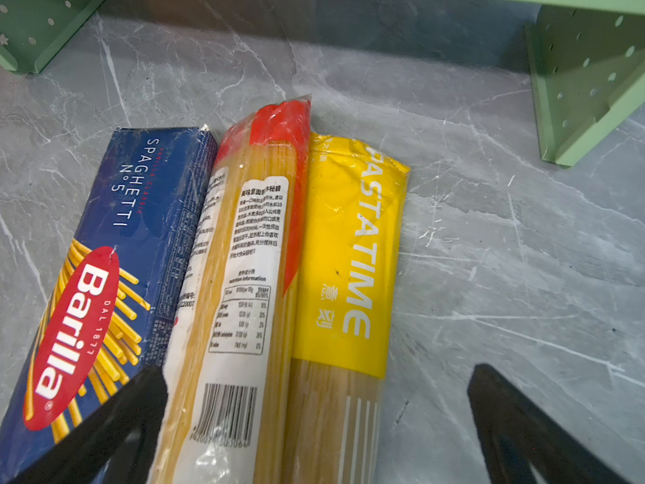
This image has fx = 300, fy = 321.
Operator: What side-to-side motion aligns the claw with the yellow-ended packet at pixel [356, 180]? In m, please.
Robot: right by 0.027 meters
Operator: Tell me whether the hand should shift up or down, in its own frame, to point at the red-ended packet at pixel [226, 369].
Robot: down
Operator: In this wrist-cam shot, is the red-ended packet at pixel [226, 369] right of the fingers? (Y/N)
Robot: N
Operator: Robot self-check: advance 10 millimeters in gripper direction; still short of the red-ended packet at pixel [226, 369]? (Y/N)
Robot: Y
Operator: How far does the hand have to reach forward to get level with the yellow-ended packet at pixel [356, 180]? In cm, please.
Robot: around 12.9 centimeters
